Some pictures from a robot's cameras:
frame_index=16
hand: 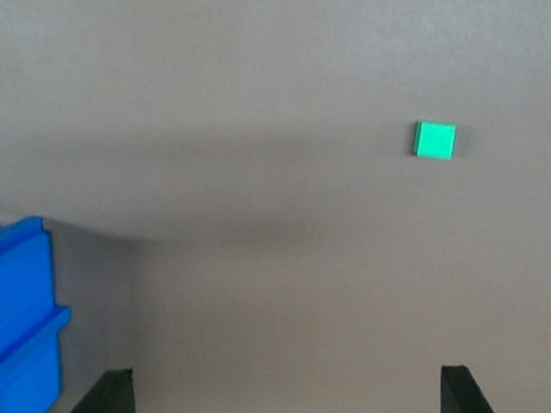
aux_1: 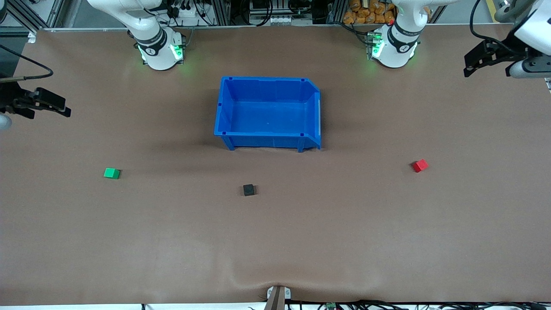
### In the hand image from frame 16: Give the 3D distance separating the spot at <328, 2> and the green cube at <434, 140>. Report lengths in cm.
18.4 centimetres

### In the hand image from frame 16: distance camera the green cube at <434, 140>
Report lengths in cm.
53.1 centimetres

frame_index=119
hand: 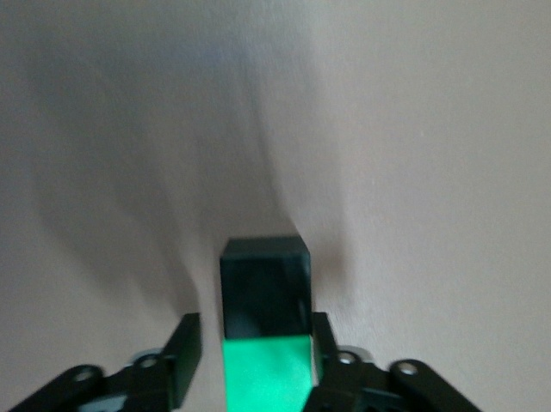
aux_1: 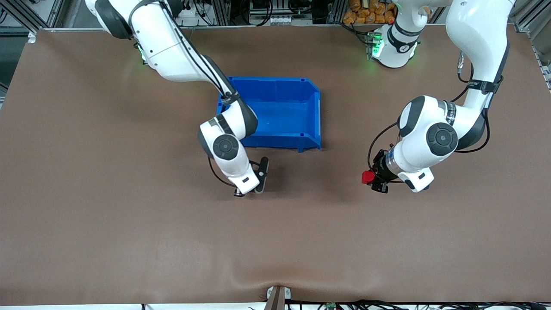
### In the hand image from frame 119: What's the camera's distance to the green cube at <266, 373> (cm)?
12.6 centimetres

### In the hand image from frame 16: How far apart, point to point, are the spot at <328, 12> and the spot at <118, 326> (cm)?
45.3 centimetres

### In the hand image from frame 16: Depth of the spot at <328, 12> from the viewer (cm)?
53.9 centimetres

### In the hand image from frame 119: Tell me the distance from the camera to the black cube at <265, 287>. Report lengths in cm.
12.5 centimetres

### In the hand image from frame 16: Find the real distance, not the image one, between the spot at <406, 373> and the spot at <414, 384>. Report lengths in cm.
1.8 centimetres

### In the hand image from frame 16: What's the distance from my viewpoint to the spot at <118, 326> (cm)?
67.3 centimetres

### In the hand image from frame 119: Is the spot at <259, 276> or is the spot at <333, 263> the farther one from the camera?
The spot at <333, 263>

